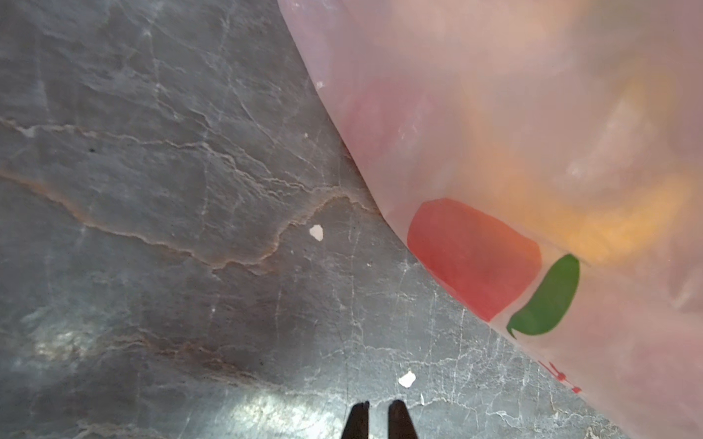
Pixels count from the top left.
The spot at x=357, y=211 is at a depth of 15 cm.
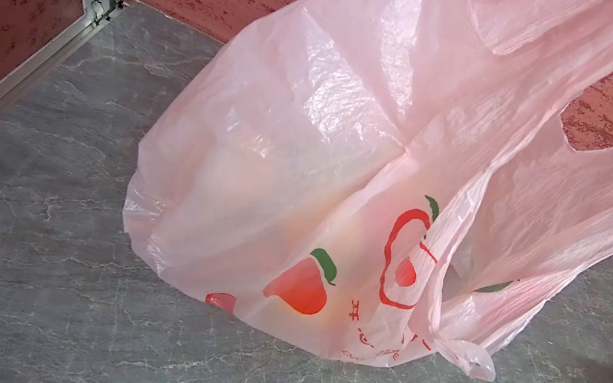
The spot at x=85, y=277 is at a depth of 33 cm.
